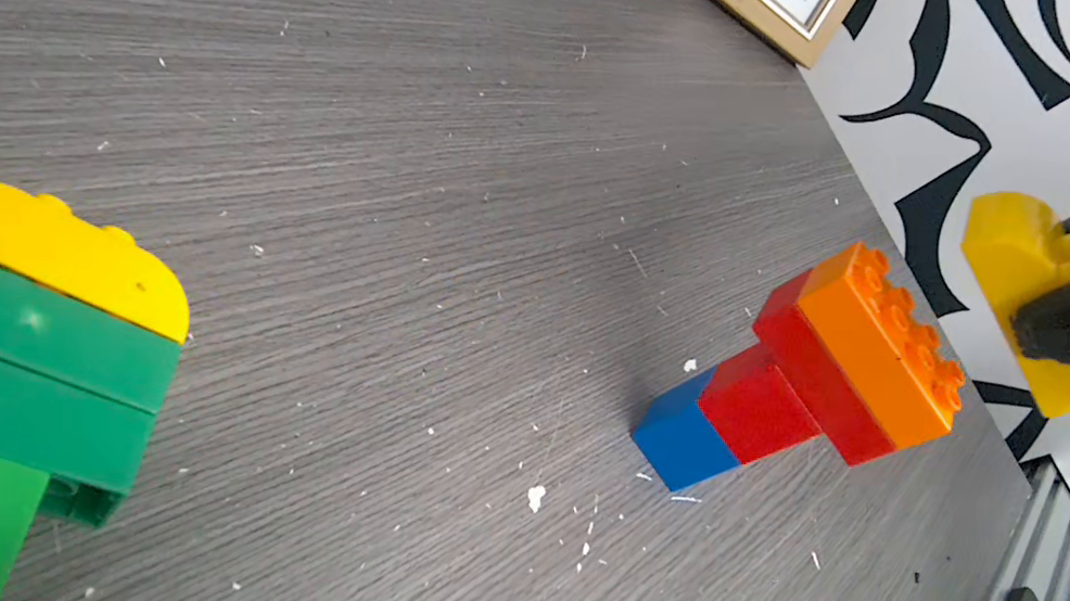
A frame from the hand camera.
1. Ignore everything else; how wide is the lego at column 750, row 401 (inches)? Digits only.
1.4
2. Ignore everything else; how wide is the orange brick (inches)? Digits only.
1.2
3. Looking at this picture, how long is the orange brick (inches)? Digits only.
2.6
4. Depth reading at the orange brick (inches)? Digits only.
9.7
